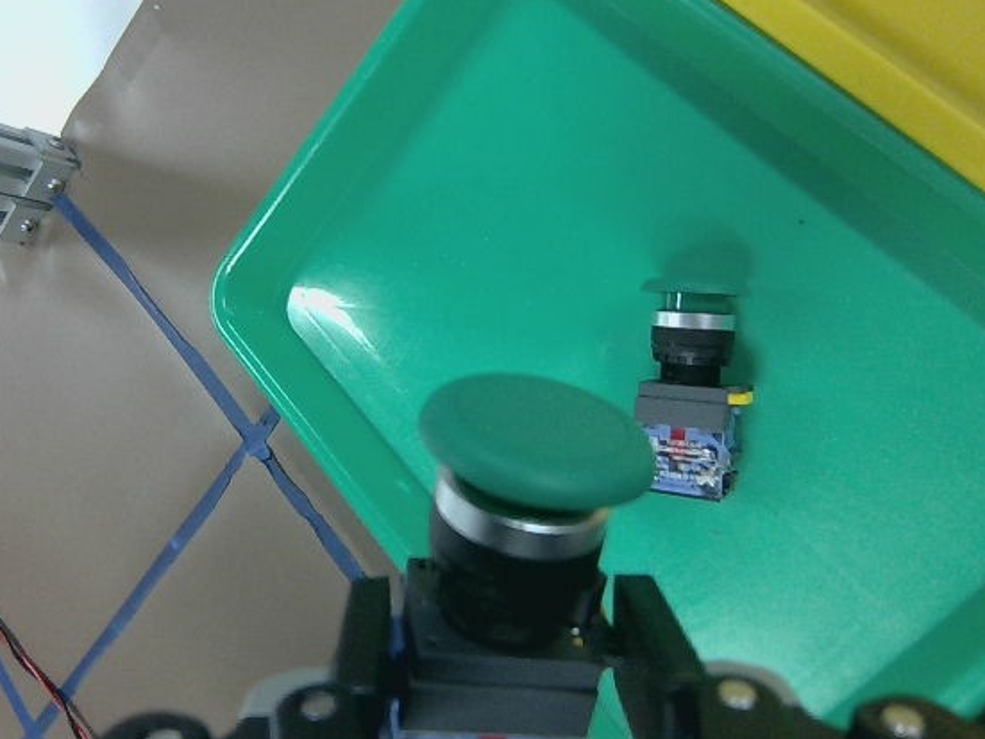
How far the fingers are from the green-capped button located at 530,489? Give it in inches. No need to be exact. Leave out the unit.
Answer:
2
